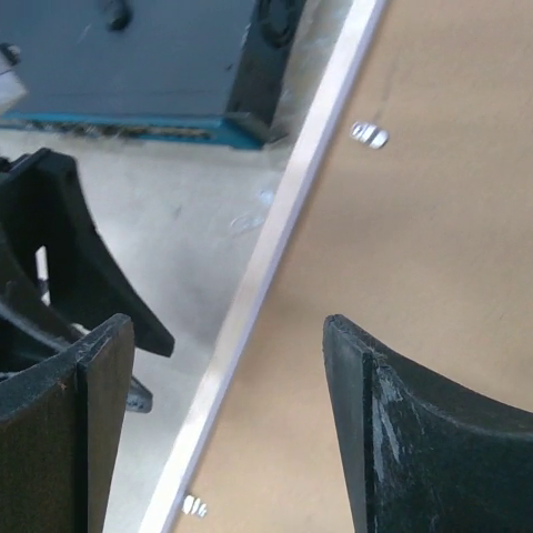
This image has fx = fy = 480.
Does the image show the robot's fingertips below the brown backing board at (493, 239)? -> yes
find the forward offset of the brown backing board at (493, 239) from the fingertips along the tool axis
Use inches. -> 2.6
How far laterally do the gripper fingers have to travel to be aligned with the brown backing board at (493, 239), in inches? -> 4.7 to the right
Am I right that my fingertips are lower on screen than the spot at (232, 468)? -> no
